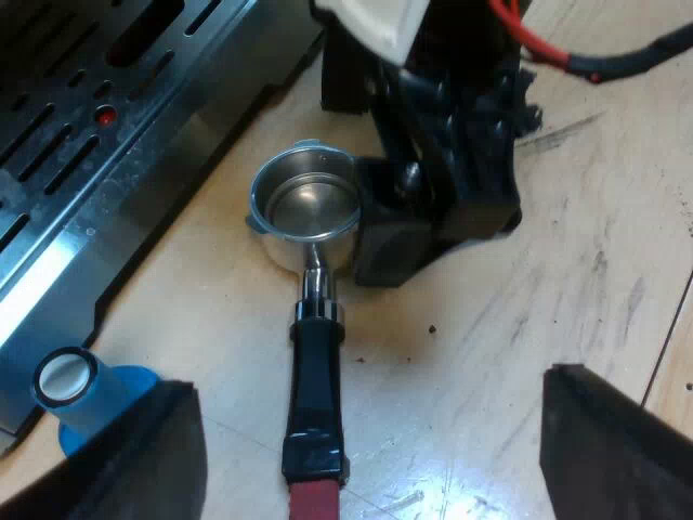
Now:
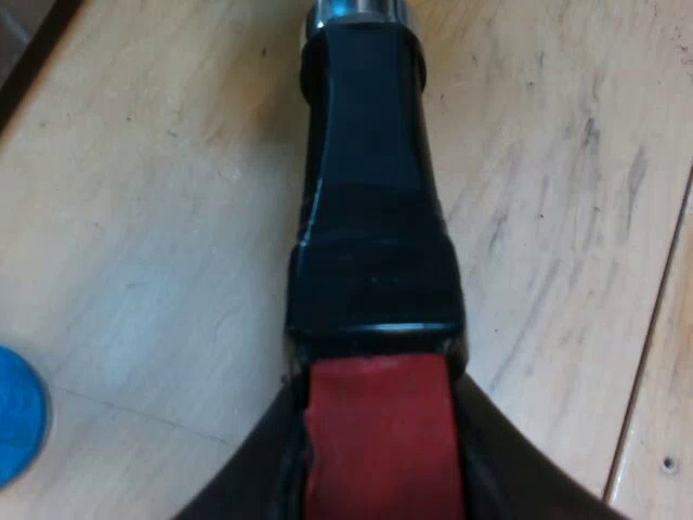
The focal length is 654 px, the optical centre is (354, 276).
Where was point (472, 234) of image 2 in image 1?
[498, 330]
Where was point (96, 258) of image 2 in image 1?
[221, 320]
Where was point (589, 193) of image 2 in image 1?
[595, 307]
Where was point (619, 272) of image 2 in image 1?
[615, 371]
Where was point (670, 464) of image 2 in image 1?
out of view
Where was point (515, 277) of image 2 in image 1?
[530, 366]
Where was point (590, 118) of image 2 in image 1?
[601, 251]
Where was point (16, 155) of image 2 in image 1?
[175, 244]
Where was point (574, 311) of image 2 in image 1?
hidden
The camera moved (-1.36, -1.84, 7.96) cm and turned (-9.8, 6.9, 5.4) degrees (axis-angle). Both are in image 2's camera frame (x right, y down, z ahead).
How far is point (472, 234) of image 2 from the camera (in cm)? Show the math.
In image 1: (498, 330)
Lens distortion: small
With the camera's turn undone = (498, 330) rotated by (9.8, -6.9, -5.4) degrees = (416, 208)
Disparity in x = 416 - 472 = -56 px
Pixels from centre = 416 - 354 = 62 px
Depth = (focal length · move right - pixels from centre · move ahead) / disparity = (654 · (-1.36) - 62 · 7.96) / (-56) = (-889.44 - 493.52) / (-56) = -1382.96 / (-56) = 24.7 cm
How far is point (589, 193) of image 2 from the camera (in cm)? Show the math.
In image 1: (595, 307)
Lens distortion: small
With the camera's turn undone = (595, 307) rotated by (9.8, -6.9, -5.4) degrees = (507, 177)
Disparity in x = 507 - 589 = -82 px
Pixels from centre = 507 - 354 = 153 px
Depth = (focal length · move right - pixels from centre · move ahead) / disparity = (654 · (-1.36) - 153 · 7.96) / (-82) = (-889.44 - 1217.88) / (-82) = -2107.32 / (-82) = 25.7 cm
